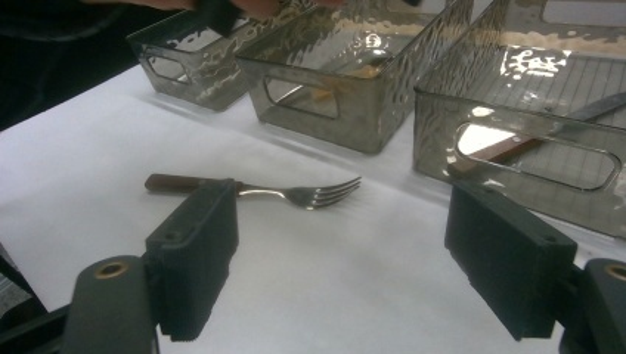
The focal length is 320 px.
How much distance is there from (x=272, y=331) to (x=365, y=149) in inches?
6.60

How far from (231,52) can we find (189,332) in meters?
0.36

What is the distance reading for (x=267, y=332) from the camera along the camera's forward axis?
0.19 meters

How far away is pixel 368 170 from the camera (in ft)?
0.92

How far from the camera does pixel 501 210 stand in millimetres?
76

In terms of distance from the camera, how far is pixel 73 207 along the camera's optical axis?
1.005 feet

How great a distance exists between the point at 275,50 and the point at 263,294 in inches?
10.17

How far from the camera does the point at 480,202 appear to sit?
0.08 metres

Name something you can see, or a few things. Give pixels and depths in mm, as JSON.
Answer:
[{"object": "bin", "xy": [434, 124], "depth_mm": 224}, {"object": "fork", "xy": [259, 191], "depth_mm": 275}, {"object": "knife", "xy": [518, 143], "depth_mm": 265}]

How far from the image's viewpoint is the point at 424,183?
0.846ft

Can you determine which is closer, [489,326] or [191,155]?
[489,326]

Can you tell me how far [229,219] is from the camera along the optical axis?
0.302 feet

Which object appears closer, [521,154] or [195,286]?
[195,286]

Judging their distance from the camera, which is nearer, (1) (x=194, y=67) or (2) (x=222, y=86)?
(1) (x=194, y=67)

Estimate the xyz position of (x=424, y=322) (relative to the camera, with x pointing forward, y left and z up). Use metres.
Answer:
(0.183, -0.064, -0.083)

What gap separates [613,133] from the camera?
16.2 centimetres

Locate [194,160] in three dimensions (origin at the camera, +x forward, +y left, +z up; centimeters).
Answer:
(33.0, 12.2, 1.8)

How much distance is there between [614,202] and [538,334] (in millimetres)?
170
